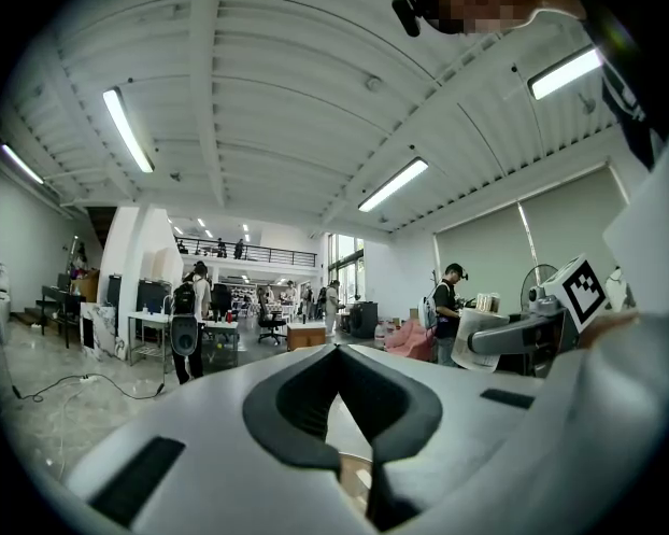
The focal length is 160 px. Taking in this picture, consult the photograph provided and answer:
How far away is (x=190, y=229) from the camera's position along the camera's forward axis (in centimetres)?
434.9

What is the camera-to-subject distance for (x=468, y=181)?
1.987m

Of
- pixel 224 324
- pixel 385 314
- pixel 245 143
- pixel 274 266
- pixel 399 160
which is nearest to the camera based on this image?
pixel 245 143

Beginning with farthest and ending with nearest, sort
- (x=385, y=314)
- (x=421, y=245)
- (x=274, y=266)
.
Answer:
1. (x=274, y=266)
2. (x=385, y=314)
3. (x=421, y=245)

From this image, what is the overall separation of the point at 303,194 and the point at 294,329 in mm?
2252

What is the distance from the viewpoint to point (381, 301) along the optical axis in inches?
171.03

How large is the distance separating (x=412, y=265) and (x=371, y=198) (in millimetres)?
2148

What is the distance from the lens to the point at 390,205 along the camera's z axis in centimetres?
290.2

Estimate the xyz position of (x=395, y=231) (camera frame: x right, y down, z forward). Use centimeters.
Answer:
(158.3, -92.8, 403.7)

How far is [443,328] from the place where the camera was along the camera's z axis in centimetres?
161.0

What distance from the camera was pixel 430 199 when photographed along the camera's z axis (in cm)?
262.4

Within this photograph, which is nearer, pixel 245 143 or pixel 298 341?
pixel 245 143

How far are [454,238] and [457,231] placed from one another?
148 millimetres

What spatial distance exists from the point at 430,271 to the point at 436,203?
139.8 centimetres

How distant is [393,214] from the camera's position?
3.247 m

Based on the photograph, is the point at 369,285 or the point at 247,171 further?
the point at 369,285

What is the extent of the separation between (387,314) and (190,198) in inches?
198.92

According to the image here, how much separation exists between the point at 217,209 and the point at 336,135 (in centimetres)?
233.0

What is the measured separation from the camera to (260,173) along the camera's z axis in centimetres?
205.1

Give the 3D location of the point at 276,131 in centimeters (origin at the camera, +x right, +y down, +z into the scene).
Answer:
(-63.4, -148.1, 141.9)

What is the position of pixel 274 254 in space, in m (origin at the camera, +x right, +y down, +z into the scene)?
(-1.862, -0.402, 4.906)

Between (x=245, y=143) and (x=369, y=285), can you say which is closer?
(x=245, y=143)

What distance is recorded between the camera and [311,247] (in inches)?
211.90
